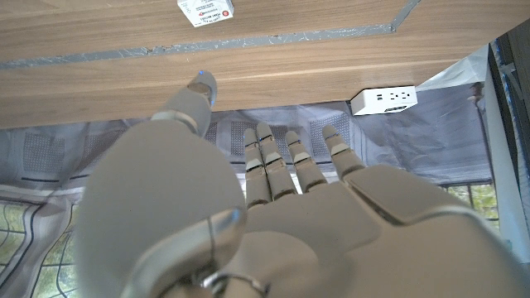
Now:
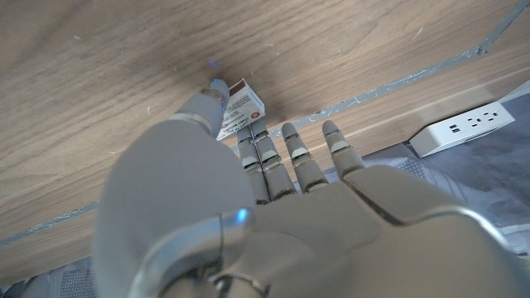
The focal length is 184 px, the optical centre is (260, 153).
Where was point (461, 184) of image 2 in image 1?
[368, 138]
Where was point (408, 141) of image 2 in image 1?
[350, 101]
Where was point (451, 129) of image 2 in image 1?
[377, 97]
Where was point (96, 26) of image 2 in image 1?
out of view
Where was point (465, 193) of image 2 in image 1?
[368, 144]
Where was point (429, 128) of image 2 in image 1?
[364, 92]
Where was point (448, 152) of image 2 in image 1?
[372, 117]
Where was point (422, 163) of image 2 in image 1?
[351, 118]
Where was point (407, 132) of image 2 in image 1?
[349, 91]
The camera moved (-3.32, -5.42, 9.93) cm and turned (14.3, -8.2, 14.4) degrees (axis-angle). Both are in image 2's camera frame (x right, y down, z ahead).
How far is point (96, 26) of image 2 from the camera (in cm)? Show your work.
Same point in image 1: out of view, so can't triangulate
Estimated depth ≈ 8.8 cm
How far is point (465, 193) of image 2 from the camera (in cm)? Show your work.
Same point in image 1: (368, 144)
Lens distortion: small
Corrected for the turn = (368, 144) rotated by (-14.3, 8.2, -14.4) degrees = (406, 158)
Parallax in x = 406 − 465 = -59 px
Pixels from centre = 406 − 260 = 146 px
Depth = (focal length × move right − pixels from centre × move ahead) / parallax = (184 × (-3.32) − 146 × 9.93) / (-59) = (-610.88 − 1449.78) / (-59) = -2060.66 / (-59) = 34.9 cm
